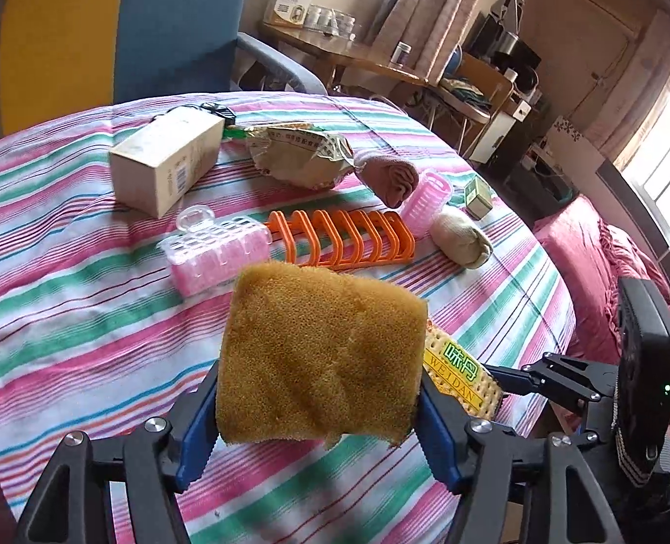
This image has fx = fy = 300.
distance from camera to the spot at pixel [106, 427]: 0.11 m.
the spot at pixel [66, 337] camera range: 0.12 m.
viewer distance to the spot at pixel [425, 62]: 1.21 m.
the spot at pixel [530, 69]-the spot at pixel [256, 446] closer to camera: The spot at pixel [256, 446].
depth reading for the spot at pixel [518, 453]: 0.06 m.
